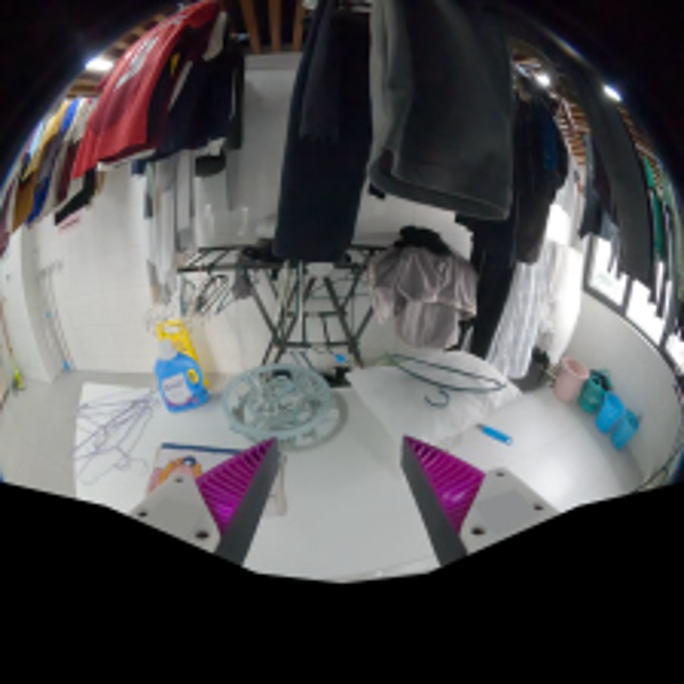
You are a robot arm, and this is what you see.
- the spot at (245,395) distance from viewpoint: 79.5 cm.
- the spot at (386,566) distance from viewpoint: 37.6 cm.
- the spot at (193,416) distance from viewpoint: 70.3 cm.
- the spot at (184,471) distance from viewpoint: 51.8 cm.
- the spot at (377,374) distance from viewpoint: 79.1 cm.
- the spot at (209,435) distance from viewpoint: 65.2 cm.
